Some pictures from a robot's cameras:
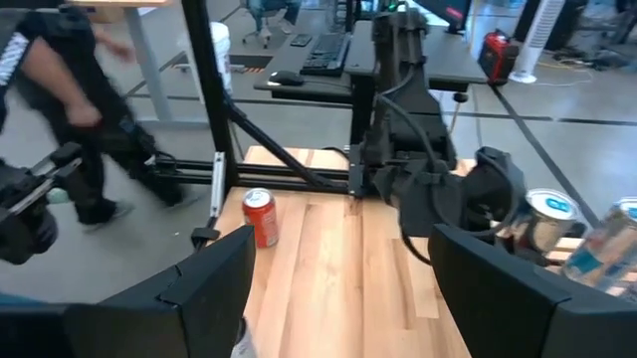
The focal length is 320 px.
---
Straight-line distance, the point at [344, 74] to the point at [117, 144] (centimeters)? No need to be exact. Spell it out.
eighty-one centimetres
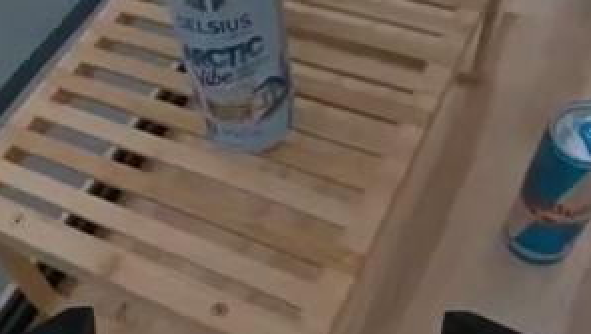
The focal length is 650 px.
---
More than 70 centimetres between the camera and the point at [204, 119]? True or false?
false
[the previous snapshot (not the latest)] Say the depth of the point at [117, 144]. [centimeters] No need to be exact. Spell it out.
seventy-seven centimetres
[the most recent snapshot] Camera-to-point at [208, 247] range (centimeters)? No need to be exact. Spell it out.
thirty-six centimetres
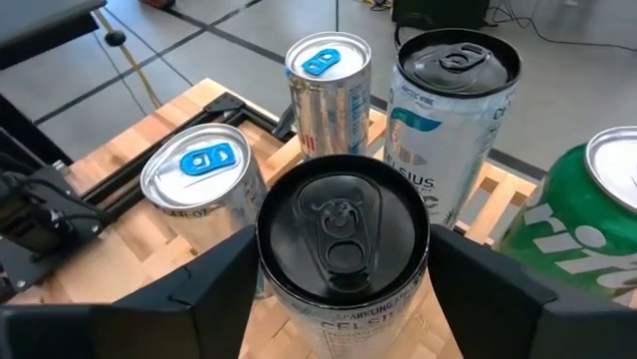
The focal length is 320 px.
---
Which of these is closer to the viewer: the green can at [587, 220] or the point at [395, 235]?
the point at [395, 235]
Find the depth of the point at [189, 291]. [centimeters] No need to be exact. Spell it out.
six centimetres
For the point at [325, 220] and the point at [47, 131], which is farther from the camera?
the point at [47, 131]
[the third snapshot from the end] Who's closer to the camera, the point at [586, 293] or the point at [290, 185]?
the point at [586, 293]
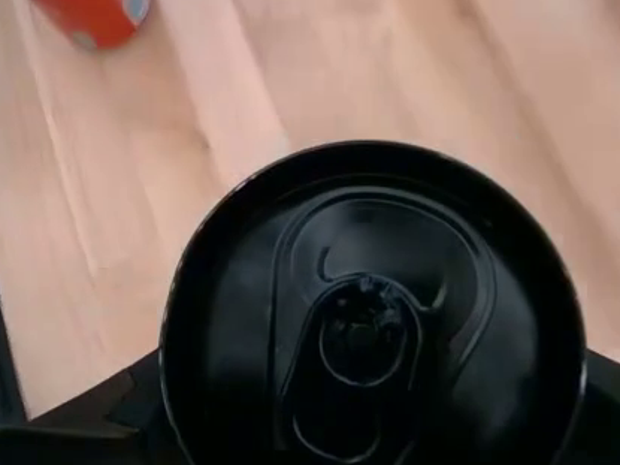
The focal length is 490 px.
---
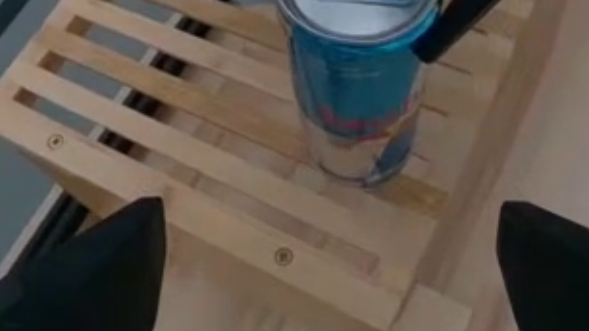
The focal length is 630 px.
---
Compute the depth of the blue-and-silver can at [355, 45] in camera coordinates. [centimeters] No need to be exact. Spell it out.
eighteen centimetres
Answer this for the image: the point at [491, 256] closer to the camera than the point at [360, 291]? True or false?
false
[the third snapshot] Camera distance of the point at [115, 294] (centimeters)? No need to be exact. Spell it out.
forty-four centimetres
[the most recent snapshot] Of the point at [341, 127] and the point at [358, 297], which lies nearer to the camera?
the point at [341, 127]
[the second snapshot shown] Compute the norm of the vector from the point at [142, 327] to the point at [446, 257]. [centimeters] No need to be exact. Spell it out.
twenty-five centimetres
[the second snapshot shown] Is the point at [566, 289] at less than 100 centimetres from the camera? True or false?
true
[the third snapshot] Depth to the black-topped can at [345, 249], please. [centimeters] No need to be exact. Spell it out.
nine centimetres
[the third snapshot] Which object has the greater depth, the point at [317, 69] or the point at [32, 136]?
the point at [32, 136]
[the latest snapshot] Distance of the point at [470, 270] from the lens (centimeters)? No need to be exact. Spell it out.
forty-five centimetres
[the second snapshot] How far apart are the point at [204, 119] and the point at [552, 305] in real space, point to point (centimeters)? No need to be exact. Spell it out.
thirty-one centimetres
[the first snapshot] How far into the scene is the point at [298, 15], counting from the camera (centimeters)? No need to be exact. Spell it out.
four hundred centimetres
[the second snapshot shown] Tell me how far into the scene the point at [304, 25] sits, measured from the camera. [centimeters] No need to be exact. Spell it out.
forty-six centimetres
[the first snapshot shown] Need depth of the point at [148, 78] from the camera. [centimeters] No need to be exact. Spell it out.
two hundred thirty-nine centimetres
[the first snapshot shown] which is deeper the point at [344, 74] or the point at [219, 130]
the point at [344, 74]
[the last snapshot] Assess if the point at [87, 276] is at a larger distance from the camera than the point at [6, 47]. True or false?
false
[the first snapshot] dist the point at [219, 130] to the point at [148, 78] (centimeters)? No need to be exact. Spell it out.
two hundred six centimetres
